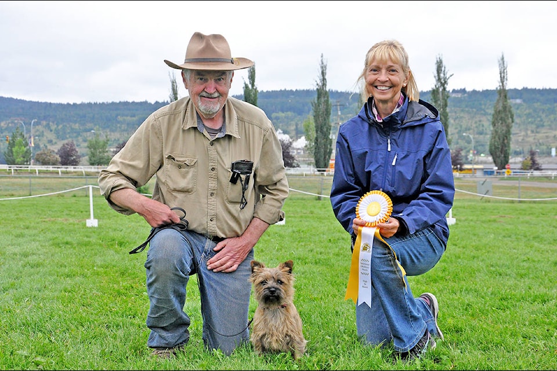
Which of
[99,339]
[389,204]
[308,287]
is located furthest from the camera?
[308,287]

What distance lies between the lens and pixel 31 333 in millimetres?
4367

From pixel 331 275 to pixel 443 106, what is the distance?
135 ft

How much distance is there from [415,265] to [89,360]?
2.47 meters

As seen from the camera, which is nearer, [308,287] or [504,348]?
[504,348]

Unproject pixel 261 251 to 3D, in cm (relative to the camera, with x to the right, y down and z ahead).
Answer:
(-31, 120, 882)

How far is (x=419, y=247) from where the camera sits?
369cm

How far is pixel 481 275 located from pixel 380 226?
453cm

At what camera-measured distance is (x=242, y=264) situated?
4246 mm

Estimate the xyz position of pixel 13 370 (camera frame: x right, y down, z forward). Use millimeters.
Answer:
(-1790, 1249, 3301)

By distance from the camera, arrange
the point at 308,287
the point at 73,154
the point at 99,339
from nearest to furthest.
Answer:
the point at 99,339, the point at 308,287, the point at 73,154

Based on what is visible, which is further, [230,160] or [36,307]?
[36,307]

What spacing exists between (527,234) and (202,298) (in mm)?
9990

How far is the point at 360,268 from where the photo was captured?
3.70m

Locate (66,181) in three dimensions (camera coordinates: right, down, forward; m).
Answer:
(-16.01, -0.28, 36.88)

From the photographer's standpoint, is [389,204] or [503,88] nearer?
[389,204]

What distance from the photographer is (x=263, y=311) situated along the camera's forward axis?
161 inches

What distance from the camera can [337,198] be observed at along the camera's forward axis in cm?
402

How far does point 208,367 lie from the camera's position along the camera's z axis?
10.4 feet

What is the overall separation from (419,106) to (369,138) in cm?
47

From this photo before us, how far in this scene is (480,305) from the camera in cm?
552

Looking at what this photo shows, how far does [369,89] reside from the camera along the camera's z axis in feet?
13.0

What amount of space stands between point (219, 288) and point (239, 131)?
52.3 inches
